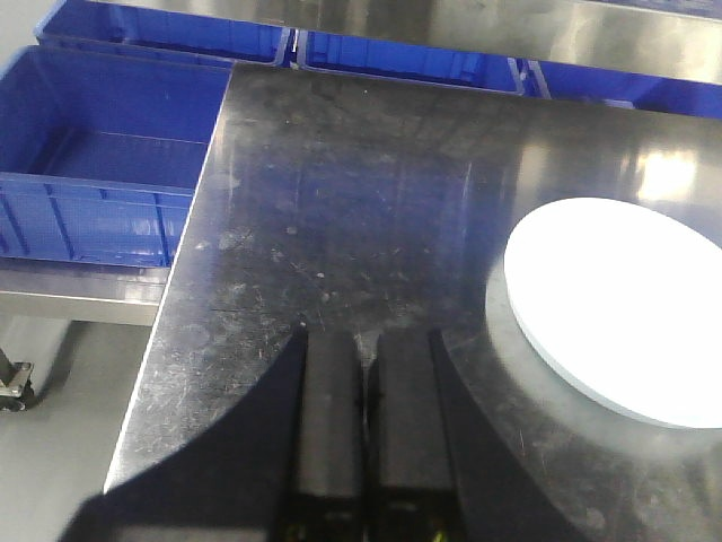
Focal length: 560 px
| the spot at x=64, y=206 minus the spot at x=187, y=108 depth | -24.4 cm |
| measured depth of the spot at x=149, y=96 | 99.4 cm |
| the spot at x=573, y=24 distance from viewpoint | 47.9 cm |
